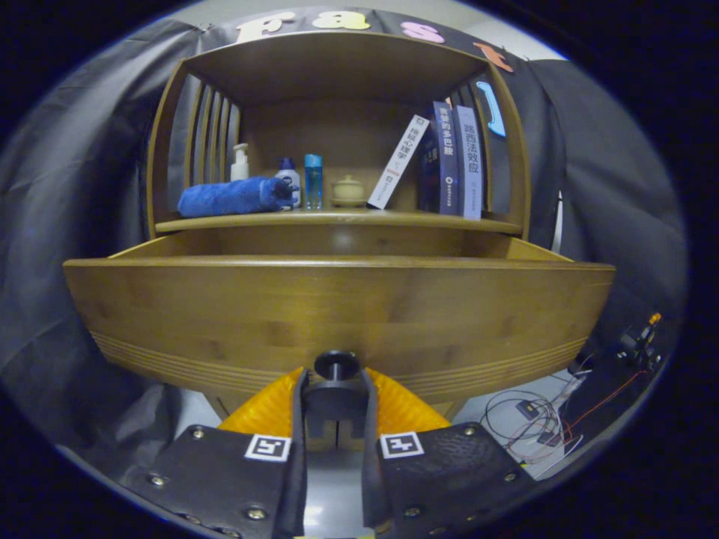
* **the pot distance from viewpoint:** 49.8 cm
